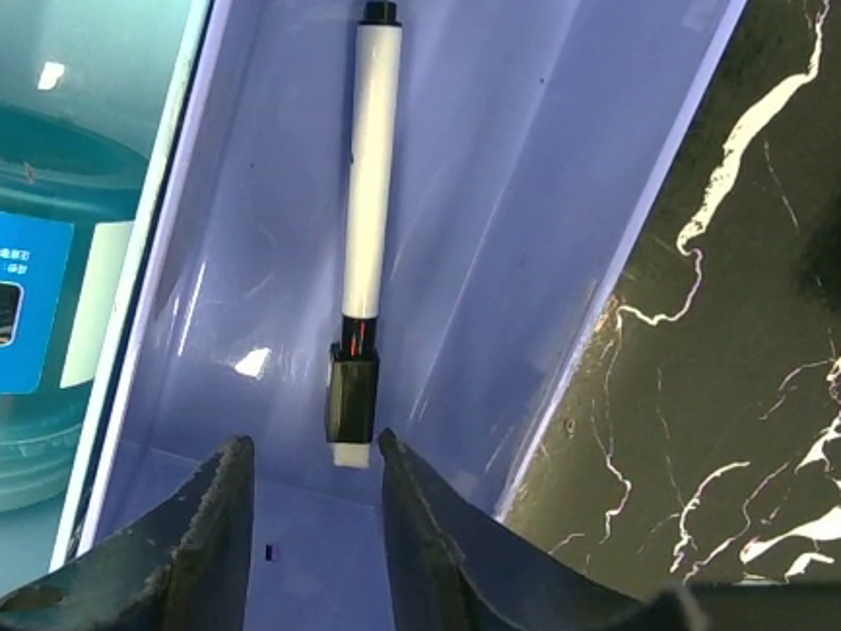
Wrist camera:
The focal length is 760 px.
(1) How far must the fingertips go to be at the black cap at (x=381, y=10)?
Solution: It measures 98 millimetres.
